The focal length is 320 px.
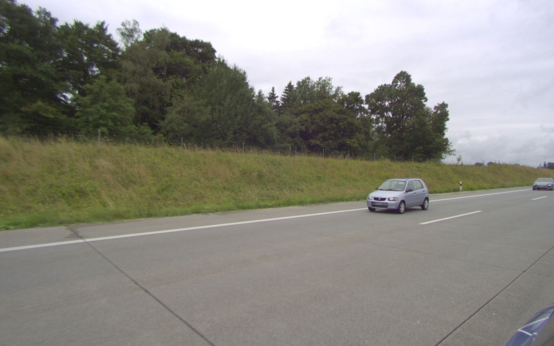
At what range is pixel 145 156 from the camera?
1860 cm

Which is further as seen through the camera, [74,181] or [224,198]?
[224,198]

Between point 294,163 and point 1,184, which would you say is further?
point 294,163

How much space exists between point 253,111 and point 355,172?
39.2 feet

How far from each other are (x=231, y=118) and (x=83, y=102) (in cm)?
1250

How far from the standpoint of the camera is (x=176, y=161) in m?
19.5

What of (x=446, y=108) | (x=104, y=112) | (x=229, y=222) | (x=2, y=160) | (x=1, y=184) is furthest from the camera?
(x=446, y=108)

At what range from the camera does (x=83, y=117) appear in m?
25.2

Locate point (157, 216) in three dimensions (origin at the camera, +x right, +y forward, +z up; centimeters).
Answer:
(-458, 1202, -158)

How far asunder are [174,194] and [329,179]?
14.1 m

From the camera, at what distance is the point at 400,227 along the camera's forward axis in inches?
363

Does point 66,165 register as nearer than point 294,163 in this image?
Yes

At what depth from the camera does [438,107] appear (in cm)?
6135

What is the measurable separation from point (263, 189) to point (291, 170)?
5.21 meters

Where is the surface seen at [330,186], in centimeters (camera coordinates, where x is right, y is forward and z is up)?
(424, 2488, -106)

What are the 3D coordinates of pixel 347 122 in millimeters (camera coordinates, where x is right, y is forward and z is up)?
(9493, 42534, 6512)

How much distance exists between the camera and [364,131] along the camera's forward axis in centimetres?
4528

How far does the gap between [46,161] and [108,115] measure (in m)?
11.5

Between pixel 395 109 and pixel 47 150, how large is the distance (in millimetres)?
56389

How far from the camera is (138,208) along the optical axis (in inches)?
484

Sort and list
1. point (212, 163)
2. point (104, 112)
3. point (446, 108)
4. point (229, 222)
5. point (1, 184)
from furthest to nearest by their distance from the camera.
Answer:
point (446, 108), point (104, 112), point (212, 163), point (1, 184), point (229, 222)

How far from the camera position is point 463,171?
50819 mm

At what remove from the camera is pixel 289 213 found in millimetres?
12644
